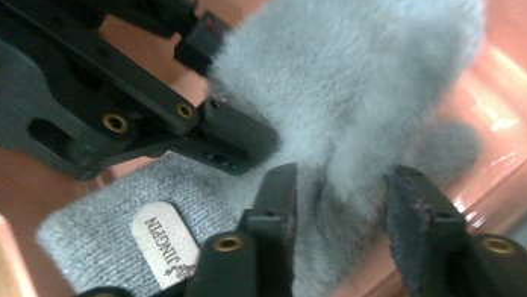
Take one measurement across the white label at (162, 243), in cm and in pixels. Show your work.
Physical size ≈ 1.6 cm
Edges: (142, 254), (187, 230)
Size in pixels = √((187 − 142)² + (254 − 230)²) = 51 px
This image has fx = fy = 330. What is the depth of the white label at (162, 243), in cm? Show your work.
Depth = focal length × physical size ÷ size in pixels = 330 × 1.6 ÷ 51 = 10.4 cm
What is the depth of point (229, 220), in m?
0.105
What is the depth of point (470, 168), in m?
0.173
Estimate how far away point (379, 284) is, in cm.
16.0
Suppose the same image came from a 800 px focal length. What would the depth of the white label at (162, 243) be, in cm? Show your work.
Depth = focal length × physical size ÷ size in pixels = 800 × 1.6 ÷ 51 = 25.1 cm
